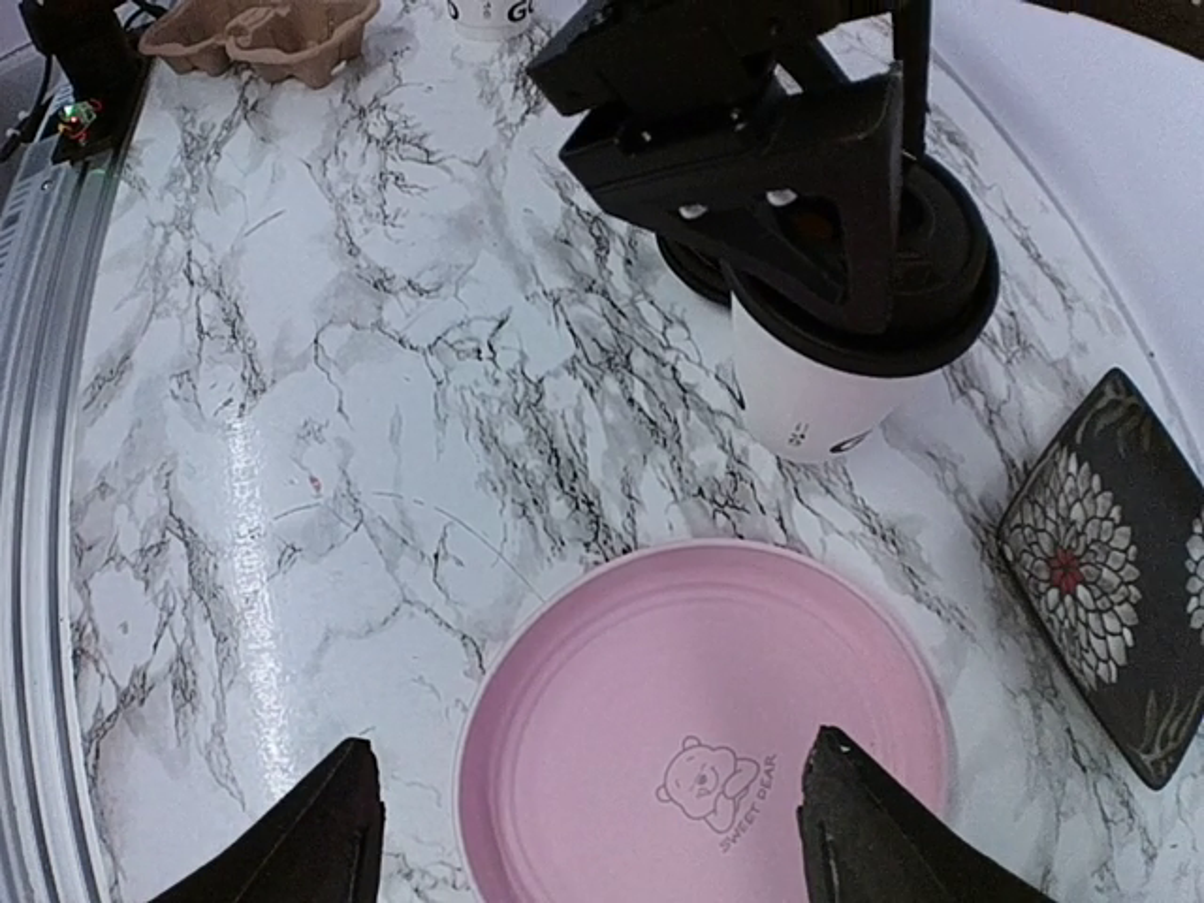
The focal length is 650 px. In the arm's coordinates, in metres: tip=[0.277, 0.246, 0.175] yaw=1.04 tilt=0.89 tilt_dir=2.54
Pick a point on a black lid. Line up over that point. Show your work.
Black lid: pixel (947, 264)
Spot straight below the gripper: (556, 746)
Error right in the picture ~ 0.104 m
Error up in the picture ~ 0.121 m
Picture right, in the arm's axes = (cos(yaw), sin(yaw)) = (cos(1.04), sin(1.04)) = (0.506, 0.862)
Picture up, in the arm's axes = (-sin(yaw), cos(yaw)) = (-0.862, 0.506)
Move = error right * picture right + error up * picture up = 0.104 * (0.506, 0.862) + 0.121 * (-0.862, 0.506) = (-0.052, 0.151) m
New position = tip + move = (0.277, 0.246) + (-0.052, 0.151) = (0.225, 0.397) m
Length of the move = sqrt((-0.052)**2 + 0.151**2) = 0.160 m
Already lined up (within 0.02 m)? 0.160 >= 0.02, so no
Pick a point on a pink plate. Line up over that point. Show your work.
Pink plate: pixel (646, 723)
Spot straight below the gripper: (556, 746)
Error right in the picture ~ 0.036 m
Error up in the picture ~ 0.010 m
Picture right, in the arm's axes = (cos(yaw), sin(yaw)) = (cos(1.04), sin(1.04)) = (0.506, 0.862)
Picture up, in the arm's axes = (-sin(yaw), cos(yaw)) = (-0.862, 0.506)
Move = error right * picture right + error up * picture up = 0.036 * (0.506, 0.862) + 0.010 * (-0.862, 0.506) = (0.010, 0.036) m
New position = tip + move = (0.277, 0.246) + (0.010, 0.036) = (0.287, 0.282) m
Length of the move = sqrt(0.010**2 + 0.036**2) = 0.037 m
Already lined up (within 0.02 m)? 0.037 >= 0.02, so no
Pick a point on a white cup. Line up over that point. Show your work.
White cup: pixel (809, 412)
Spot straight below the gripper: (556, 746)
Error right in the picture ~ 0.081 m
Error up in the picture ~ 0.105 m
Picture right, in the arm's axes = (cos(yaw), sin(yaw)) = (cos(1.04), sin(1.04)) = (0.506, 0.862)
Picture up, in the arm's axes = (-sin(yaw), cos(yaw)) = (-0.862, 0.506)
Move = error right * picture right + error up * picture up = 0.081 * (0.506, 0.862) + 0.105 * (-0.862, 0.506) = (-0.050, 0.123) m
New position = tip + move = (0.277, 0.246) + (-0.050, 0.123) = (0.227, 0.369) m
Length of the move = sqrt((-0.050)**2 + 0.123**2) = 0.133 m
Already lined up (within 0.02 m)? 0.133 >= 0.02, so no
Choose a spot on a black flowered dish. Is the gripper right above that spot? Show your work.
Black flowered dish: pixel (1101, 535)
Spot straight below the gripper: (556, 746)
Error right in the picture ~ 0.307 m
Error up in the picture ~ 0.079 m
Picture right, in the arm's axes = (cos(yaw), sin(yaw)) = (cos(1.04), sin(1.04)) = (0.506, 0.862)
Picture up, in the arm's axes = (-sin(yaw), cos(yaw)) = (-0.862, 0.506)
Move = error right * picture right + error up * picture up = 0.307 * (0.506, 0.862) + 0.079 * (-0.862, 0.506) = (0.087, 0.305) m
New position = tip + move = (0.277, 0.246) + (0.087, 0.305) = (0.364, 0.551) m
Length of the move = sqrt(0.087**2 + 0.305**2) = 0.317 m
Lined up (within 0.02 m)? 0.317 >= 0.02, so no
